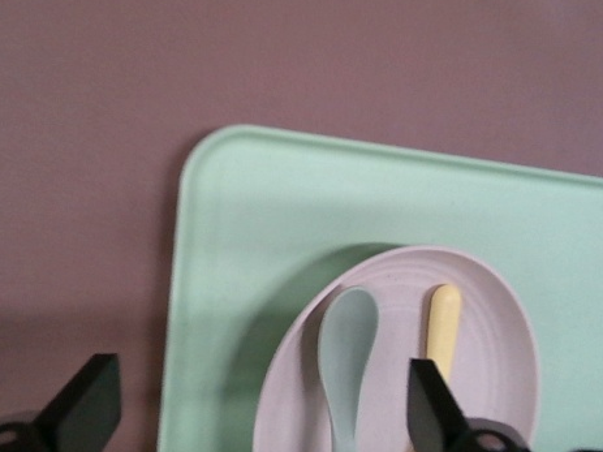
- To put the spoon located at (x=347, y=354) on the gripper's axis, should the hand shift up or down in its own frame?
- down
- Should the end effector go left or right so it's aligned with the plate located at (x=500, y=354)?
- right
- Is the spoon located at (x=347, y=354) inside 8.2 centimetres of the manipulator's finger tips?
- nope
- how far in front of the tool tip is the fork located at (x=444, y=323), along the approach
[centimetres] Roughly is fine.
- 14 centimetres
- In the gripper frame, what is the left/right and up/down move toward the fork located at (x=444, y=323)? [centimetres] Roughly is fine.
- 10 centimetres to the right, 3 centimetres down
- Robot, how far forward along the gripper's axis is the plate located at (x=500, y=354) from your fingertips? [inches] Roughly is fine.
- 6 inches
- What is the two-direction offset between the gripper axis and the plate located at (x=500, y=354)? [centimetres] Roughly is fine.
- 14 centimetres to the right, 5 centimetres down
